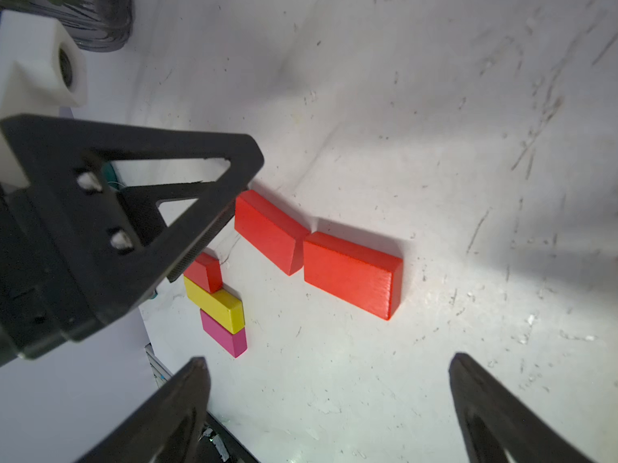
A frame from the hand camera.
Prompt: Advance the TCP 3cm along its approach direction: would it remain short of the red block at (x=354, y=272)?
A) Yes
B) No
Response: A

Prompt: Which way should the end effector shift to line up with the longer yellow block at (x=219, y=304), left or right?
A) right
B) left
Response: B

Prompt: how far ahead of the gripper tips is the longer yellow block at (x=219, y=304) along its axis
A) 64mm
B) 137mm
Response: B

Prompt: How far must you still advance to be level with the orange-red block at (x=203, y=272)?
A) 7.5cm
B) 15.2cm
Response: B

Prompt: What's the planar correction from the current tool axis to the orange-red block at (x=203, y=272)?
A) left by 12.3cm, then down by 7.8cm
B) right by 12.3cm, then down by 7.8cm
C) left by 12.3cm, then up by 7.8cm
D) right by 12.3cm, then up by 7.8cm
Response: A

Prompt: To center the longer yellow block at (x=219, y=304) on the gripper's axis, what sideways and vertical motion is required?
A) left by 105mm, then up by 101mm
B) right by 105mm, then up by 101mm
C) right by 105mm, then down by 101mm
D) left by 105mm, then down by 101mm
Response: D

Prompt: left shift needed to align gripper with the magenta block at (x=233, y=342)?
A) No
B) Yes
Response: B

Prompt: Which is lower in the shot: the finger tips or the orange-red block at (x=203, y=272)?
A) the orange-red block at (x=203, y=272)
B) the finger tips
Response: B

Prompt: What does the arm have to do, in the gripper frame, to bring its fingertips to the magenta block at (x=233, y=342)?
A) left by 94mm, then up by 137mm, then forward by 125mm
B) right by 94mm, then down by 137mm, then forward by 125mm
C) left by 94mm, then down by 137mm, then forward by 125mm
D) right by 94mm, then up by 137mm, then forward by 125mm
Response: C

